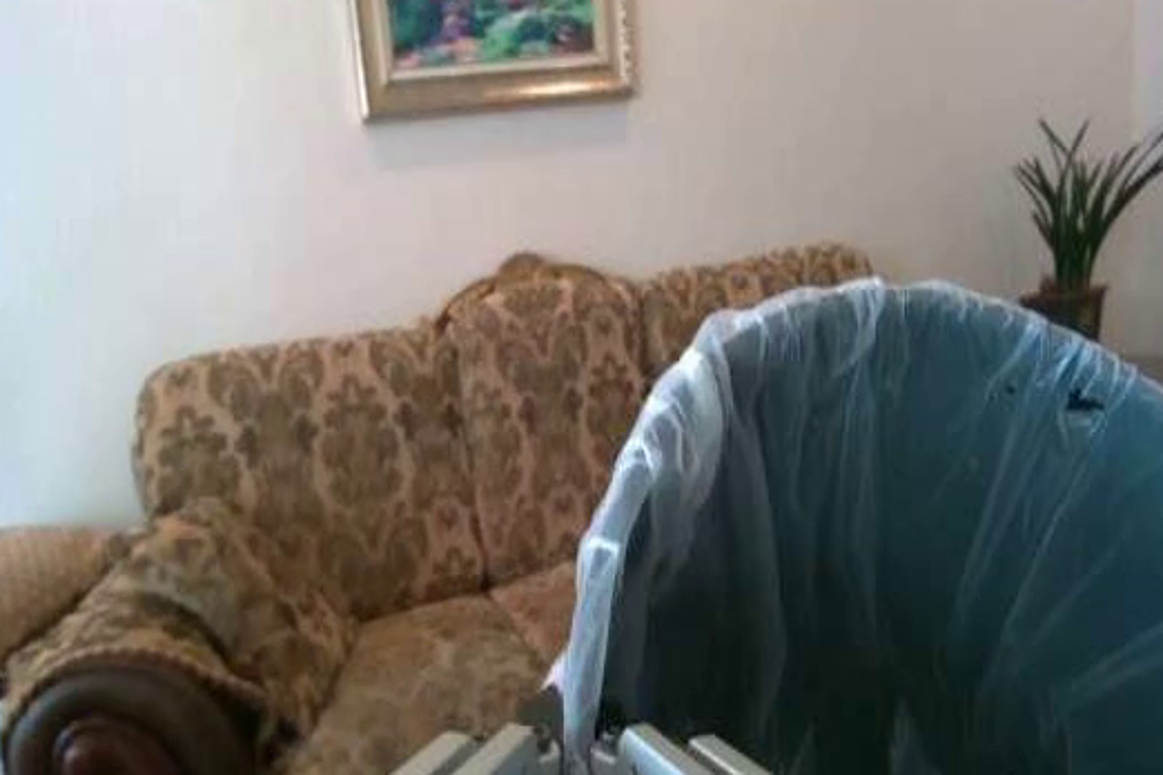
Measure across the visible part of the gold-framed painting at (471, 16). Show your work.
Actual span ~ 78.0 cm
Edge pixels: (354, 26), (627, 3)
Span in pixels = sqrt((627 - 354)**2 + (26 - 3)**2) = 274 px
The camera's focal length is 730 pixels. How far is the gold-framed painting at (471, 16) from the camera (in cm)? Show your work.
Distance from the camera = focal length * actual span / span in pixels = 730 * 78.0 / 274 = 207.8 cm
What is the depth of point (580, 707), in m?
0.21
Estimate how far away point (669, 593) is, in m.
0.26
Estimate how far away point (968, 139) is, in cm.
251.9
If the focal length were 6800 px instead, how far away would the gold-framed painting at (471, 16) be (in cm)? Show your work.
Distance from the camera = focal length * actual span / span in pixels = 6800 * 78.0 / 274 = 1935.8 cm
